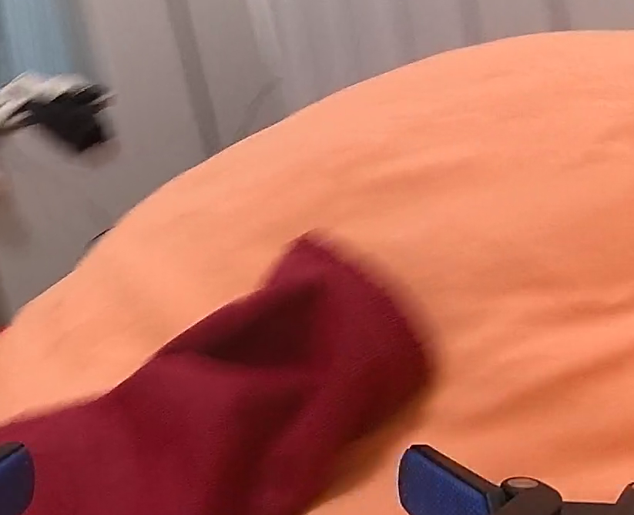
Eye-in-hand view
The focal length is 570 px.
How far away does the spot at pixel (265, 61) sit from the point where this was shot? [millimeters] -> 1788 mm.
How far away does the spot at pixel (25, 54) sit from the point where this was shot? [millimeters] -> 1821 mm.
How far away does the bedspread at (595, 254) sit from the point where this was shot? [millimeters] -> 172 mm.
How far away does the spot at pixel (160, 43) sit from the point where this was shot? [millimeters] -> 1637 mm.
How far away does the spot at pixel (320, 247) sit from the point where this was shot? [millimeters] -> 206 mm.
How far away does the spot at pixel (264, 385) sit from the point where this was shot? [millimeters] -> 195 mm.
